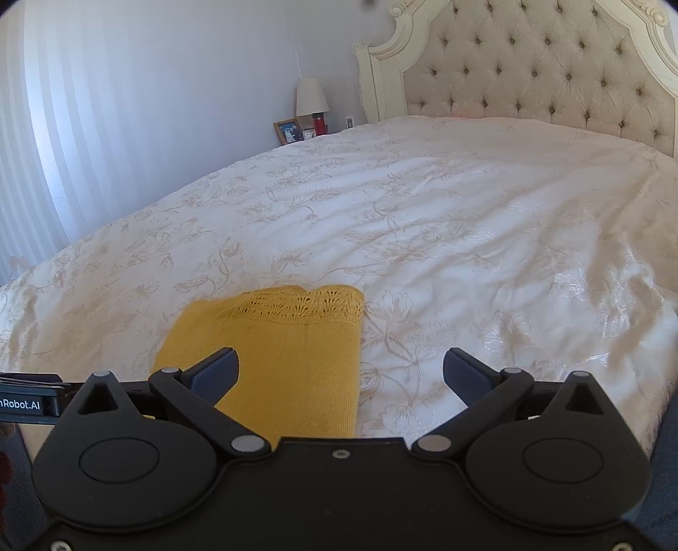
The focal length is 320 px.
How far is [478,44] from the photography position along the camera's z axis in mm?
984

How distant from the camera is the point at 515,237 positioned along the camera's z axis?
1.417 feet

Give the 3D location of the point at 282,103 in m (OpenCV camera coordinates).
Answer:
(-0.388, -1.120, 1.777)

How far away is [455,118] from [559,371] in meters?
1.103

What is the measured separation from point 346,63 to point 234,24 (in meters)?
0.744

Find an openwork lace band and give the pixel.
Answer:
[305, 305]

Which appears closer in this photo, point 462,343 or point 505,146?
point 462,343

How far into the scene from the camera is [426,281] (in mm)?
373

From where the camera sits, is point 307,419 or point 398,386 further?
point 398,386

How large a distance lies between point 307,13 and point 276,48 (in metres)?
0.315

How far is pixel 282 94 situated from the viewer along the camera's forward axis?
1.751 metres

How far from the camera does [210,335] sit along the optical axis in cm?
31.0

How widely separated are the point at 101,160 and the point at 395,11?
5.255ft

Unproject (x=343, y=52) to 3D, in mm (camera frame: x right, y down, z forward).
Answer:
(0, -1321, 1507)

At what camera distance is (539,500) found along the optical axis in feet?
0.117

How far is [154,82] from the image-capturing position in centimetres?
117.5

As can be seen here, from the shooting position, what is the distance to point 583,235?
398 mm

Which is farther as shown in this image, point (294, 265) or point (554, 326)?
point (294, 265)
